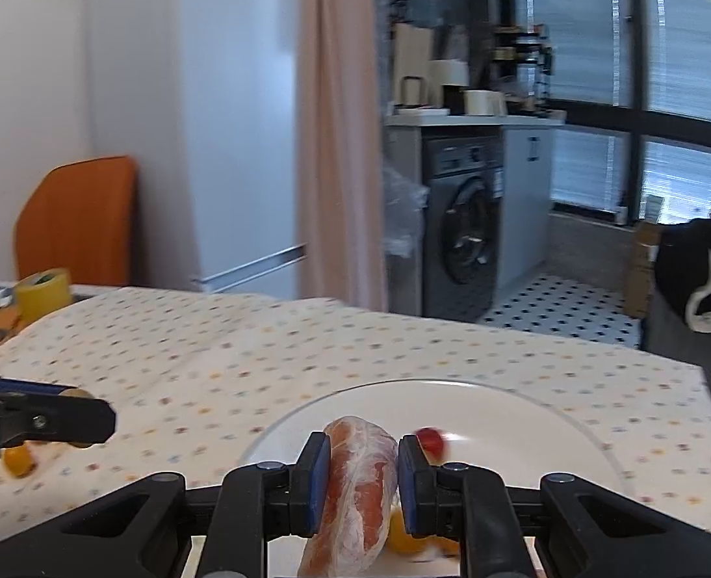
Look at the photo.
### How far is the spot at pixel <393, 59> from where the picture was taken?
Depth: 156 cm.

### the depth at the spot at pixel <559, 144>?
254 cm or so.

### Camera-to-spot at pixel <419, 203> range?
Looks like 153 cm.

### farther from camera: the spot at pixel <104, 172> than the spot at pixel <448, 64>?
no

### how far away is the spot at pixel <619, 207> from the camera in this shot
The depth is 237 cm.

### I want to know how far the spot at pixel <548, 184> is from the spot at pixel <619, 207>.
Approximately 42 cm.

### For this image, determine the depth of the spot at pixel <548, 184>.
It's roughly 247 cm from the lens.

### Give an estimate of the distance between the spot at pixel <419, 203> and the spot at pixel <448, 64>.
Somewhere around 85 cm.

